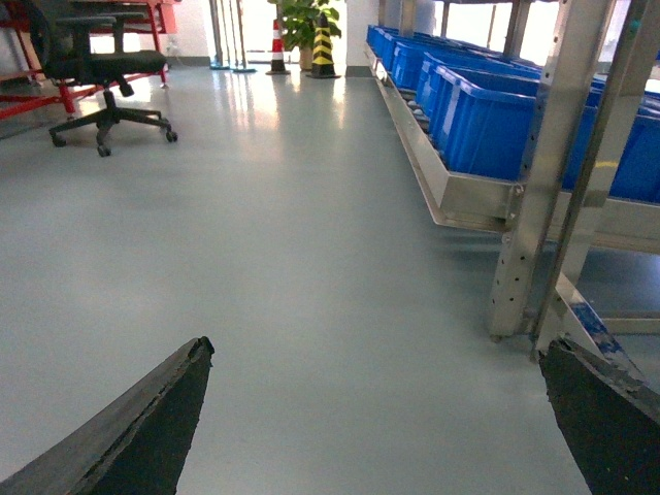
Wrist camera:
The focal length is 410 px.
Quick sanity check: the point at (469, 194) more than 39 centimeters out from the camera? yes
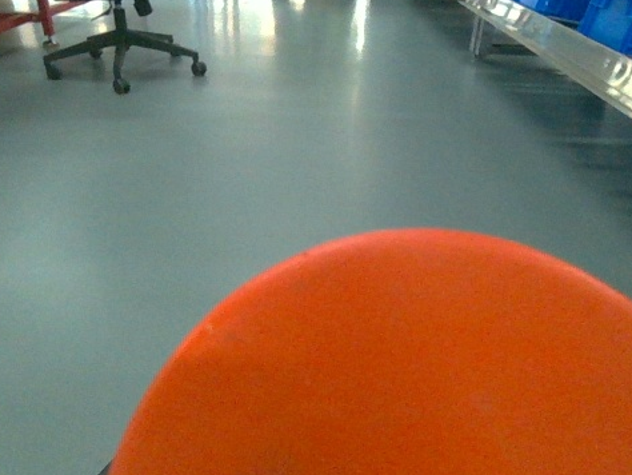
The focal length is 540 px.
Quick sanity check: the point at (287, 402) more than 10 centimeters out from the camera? no
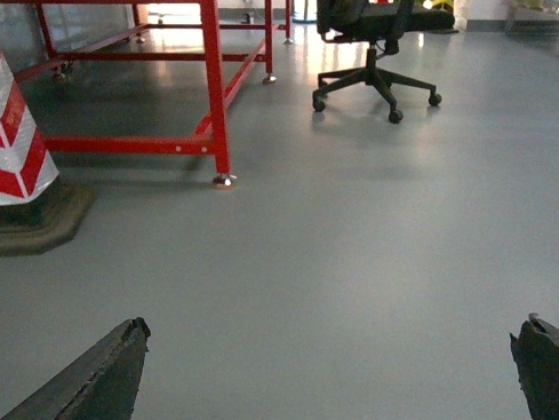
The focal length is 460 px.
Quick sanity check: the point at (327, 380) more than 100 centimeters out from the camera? no
